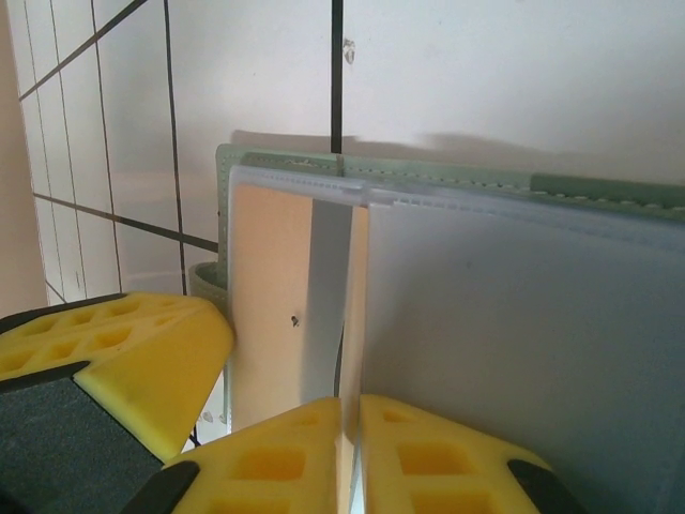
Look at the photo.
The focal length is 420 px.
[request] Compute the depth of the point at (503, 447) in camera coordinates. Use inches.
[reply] 2.6 in
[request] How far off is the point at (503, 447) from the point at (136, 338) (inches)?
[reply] 3.6 in
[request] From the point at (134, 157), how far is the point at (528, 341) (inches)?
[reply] 8.2 in
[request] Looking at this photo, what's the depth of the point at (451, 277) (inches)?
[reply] 2.8 in
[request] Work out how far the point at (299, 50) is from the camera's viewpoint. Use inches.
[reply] 4.3 in
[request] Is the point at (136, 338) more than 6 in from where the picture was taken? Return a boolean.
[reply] false
